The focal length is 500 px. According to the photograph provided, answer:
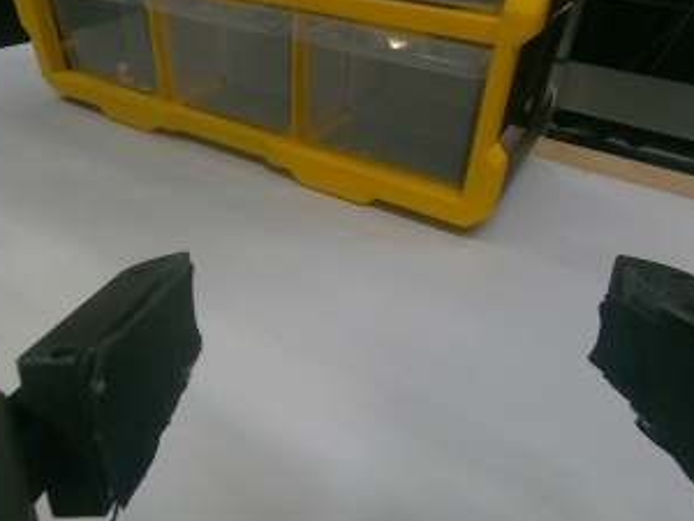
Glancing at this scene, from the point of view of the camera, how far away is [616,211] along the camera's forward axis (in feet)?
1.093

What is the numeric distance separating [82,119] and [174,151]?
0.101 metres

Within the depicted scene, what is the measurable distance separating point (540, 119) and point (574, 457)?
25.0 centimetres

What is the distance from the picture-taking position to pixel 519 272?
27.5 cm

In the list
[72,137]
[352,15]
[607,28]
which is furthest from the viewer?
[607,28]

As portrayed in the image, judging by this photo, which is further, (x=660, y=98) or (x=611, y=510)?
(x=660, y=98)

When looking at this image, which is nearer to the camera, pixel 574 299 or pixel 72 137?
pixel 574 299

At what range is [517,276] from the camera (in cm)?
27.2

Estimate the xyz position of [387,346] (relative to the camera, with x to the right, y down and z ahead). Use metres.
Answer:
(0.018, 0.038, 0.227)

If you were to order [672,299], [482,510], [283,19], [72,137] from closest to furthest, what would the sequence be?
[672,299] < [482,510] < [283,19] < [72,137]

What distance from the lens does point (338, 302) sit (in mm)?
248

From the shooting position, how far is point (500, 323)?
24.2cm

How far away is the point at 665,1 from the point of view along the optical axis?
55.58 inches

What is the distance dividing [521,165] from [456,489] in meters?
0.259

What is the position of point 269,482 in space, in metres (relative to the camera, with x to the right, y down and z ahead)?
(-0.027, 0.076, 0.173)

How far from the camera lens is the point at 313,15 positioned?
0.916ft

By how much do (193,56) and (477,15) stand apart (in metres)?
0.203

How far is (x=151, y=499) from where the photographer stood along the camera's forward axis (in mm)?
166

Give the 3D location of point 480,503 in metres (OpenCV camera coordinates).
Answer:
(0.045, 0.083, 0.171)

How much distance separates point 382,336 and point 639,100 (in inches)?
67.26

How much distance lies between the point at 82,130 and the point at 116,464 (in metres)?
0.386

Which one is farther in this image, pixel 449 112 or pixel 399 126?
pixel 399 126

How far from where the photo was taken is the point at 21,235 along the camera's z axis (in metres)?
0.278
